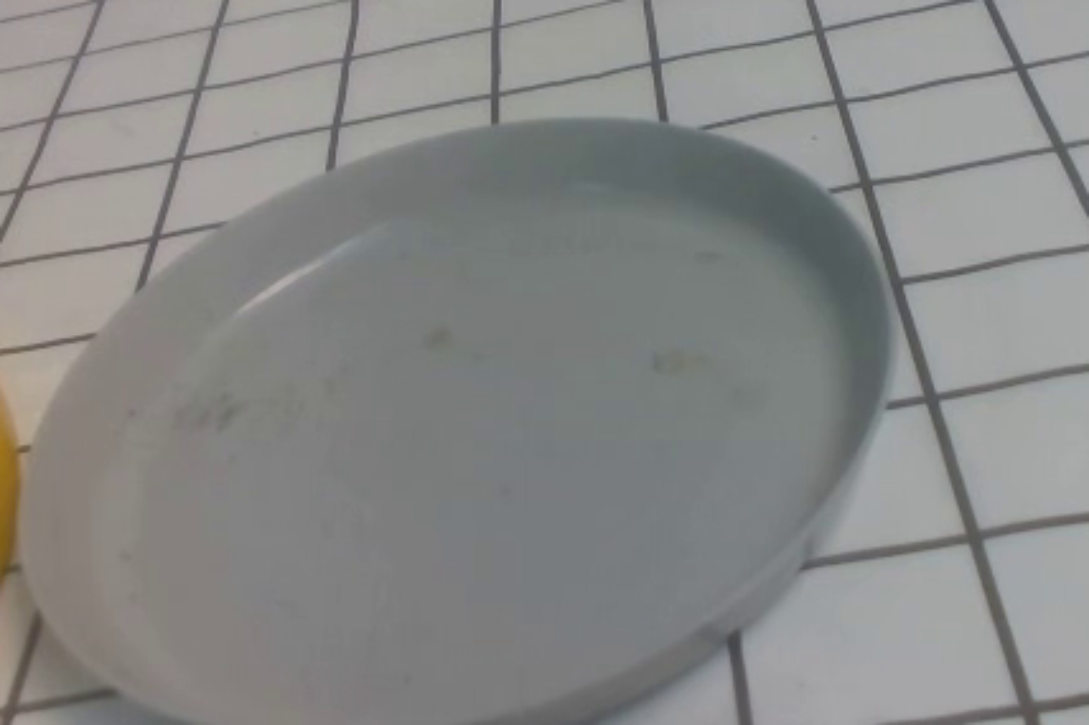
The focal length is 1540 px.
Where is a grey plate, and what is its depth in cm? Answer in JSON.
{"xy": [477, 418], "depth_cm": 34.6}
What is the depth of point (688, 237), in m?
0.379
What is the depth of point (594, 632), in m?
0.294
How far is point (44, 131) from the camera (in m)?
0.495
